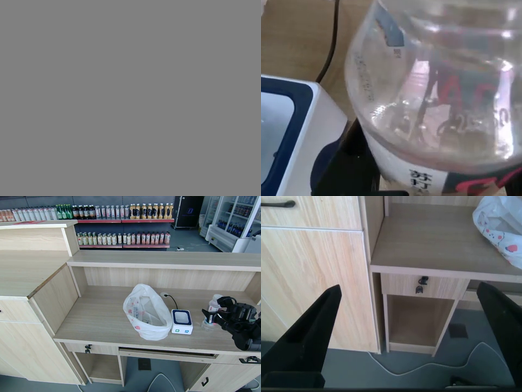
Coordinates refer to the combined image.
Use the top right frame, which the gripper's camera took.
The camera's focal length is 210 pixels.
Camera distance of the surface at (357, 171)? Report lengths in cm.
roughly 7.8 centimetres
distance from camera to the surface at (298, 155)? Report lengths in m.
roughly 0.159 metres
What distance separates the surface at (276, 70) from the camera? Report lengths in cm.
roughly 27.6 centimetres
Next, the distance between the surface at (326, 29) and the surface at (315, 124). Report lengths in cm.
roughly 18.7 centimetres
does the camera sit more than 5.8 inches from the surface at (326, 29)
yes
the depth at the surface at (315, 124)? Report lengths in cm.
roughly 17.4 centimetres
